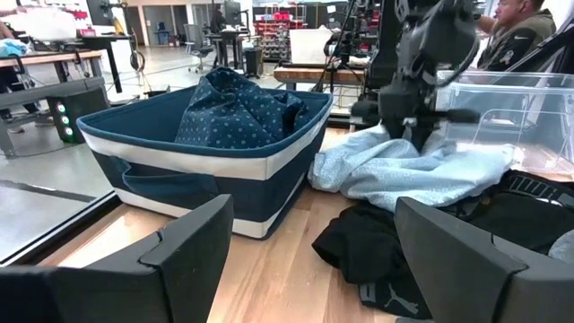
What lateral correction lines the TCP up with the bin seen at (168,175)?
It's 0.144 m to the left.
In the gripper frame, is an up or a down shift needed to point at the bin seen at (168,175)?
Go down.
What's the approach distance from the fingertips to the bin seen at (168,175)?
Roughly 0.198 m.
